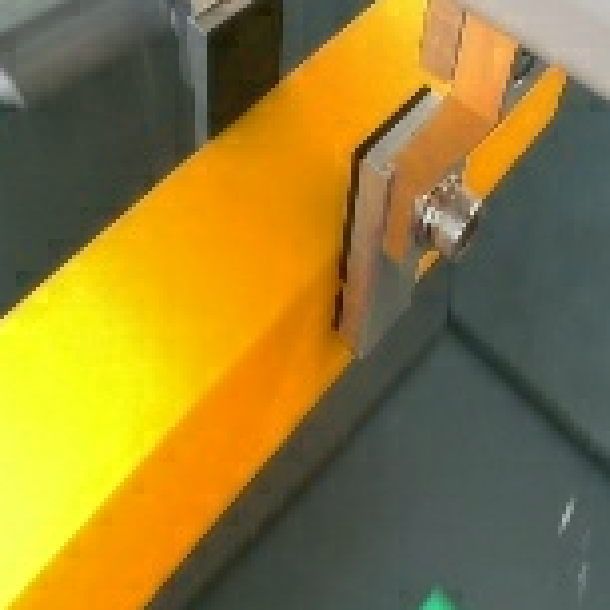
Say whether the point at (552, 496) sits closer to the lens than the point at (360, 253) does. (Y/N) N.
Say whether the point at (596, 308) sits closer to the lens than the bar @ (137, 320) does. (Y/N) N.
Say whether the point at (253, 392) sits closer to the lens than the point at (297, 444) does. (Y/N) Y.
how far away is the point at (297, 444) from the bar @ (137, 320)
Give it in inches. 10
